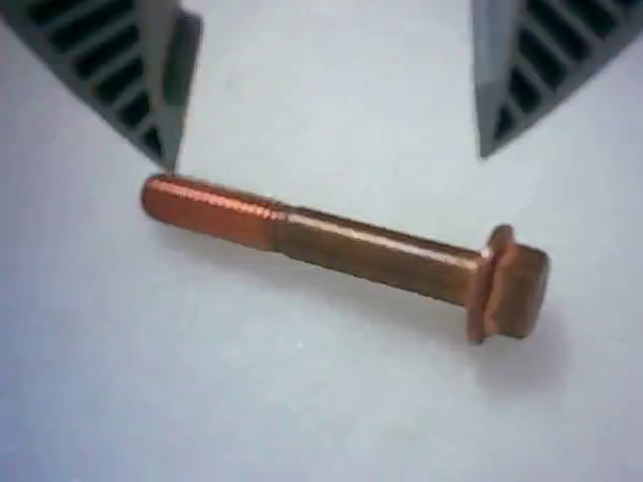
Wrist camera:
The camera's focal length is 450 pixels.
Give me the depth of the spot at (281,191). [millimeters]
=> 197
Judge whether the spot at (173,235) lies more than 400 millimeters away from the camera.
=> Nope
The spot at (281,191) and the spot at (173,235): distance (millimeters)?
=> 57
